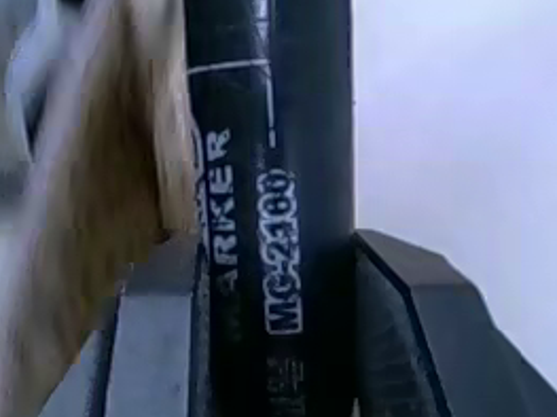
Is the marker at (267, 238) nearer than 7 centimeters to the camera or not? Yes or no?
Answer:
no
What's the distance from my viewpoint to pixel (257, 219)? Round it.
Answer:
I'd estimate 9 centimeters.
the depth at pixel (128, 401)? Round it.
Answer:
Approximately 7 centimeters.
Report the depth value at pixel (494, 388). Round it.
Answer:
It's 7 centimeters away.
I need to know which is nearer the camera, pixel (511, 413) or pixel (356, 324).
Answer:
The nearer one is pixel (511, 413).
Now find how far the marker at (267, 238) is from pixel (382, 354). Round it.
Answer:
Just about 2 centimeters.
